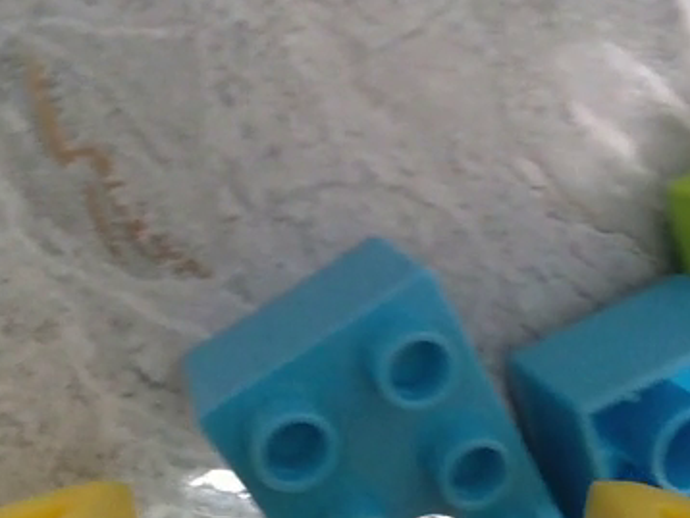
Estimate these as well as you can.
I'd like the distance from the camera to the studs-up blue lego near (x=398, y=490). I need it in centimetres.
9.3 cm
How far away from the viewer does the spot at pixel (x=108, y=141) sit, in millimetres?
92 mm
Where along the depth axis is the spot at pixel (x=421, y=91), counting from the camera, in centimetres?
10.1 cm
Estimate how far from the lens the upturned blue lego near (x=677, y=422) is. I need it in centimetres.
9.9 cm
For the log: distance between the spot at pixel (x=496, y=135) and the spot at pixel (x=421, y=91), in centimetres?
1.3 cm
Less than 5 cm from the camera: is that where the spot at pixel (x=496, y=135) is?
no
